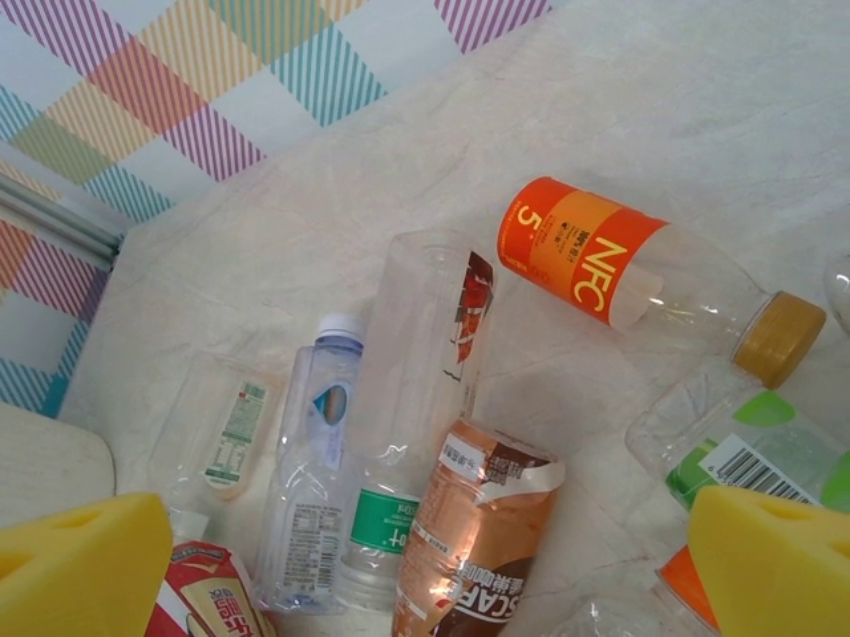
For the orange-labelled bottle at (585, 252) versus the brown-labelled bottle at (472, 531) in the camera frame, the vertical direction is up.
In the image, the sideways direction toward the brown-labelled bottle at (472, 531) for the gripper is right.
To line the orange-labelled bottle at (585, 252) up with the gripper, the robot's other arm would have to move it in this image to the left.
